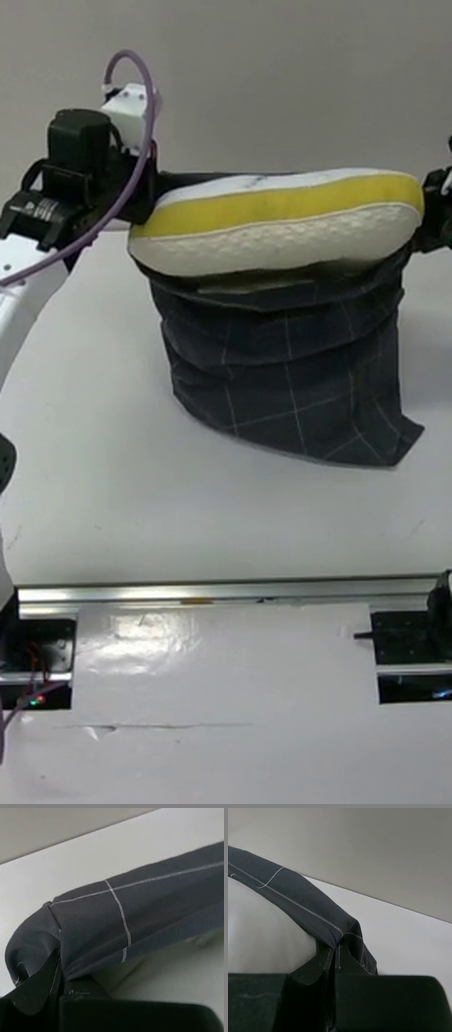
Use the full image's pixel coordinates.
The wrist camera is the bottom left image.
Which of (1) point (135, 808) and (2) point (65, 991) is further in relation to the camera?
(1) point (135, 808)

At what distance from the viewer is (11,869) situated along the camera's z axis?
0.49m

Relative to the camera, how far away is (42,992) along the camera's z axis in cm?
8.2

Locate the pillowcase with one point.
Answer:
(83, 930)

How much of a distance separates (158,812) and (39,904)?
351 mm

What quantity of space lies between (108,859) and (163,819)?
174 millimetres

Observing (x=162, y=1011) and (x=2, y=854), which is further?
(x=2, y=854)

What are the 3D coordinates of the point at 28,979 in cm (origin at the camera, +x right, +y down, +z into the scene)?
(-3.0, 2.2, 9.3)

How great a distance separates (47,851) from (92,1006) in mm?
529

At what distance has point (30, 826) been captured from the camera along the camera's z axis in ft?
1.44

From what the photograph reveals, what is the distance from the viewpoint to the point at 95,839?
558mm

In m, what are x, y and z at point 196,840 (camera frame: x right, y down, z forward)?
(0.186, -0.178, 0.616)

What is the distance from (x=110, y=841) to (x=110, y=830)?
0.03m

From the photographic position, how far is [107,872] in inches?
21.22

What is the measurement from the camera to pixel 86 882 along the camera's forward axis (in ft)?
1.71

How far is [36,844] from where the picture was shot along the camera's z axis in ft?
1.63

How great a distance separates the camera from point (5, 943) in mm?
447

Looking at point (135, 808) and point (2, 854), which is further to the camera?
point (135, 808)
